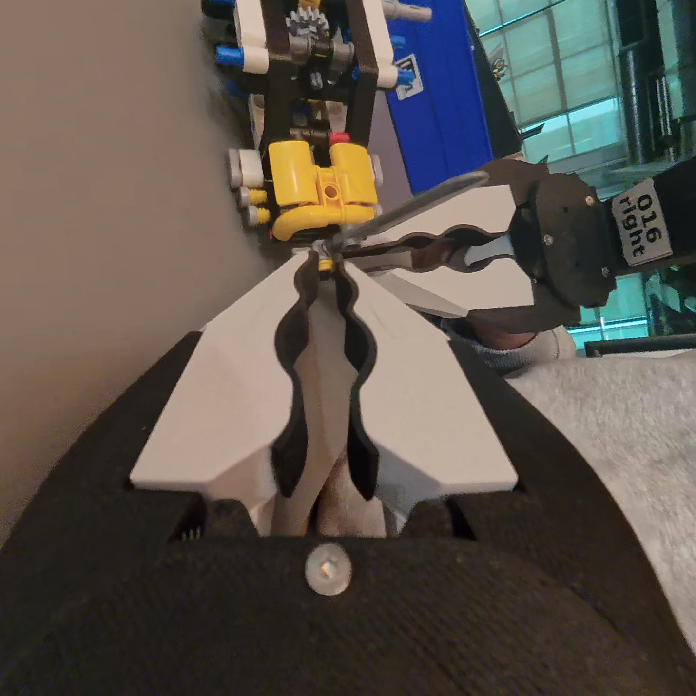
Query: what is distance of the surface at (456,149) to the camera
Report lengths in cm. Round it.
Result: 45 cm.
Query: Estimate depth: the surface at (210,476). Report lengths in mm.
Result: 67 mm.
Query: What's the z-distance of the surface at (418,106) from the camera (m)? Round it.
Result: 0.44 m.
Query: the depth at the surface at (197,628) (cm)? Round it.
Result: 5 cm.
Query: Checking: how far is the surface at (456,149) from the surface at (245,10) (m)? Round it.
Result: 0.40 m.
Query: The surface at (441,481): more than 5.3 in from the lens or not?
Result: No.
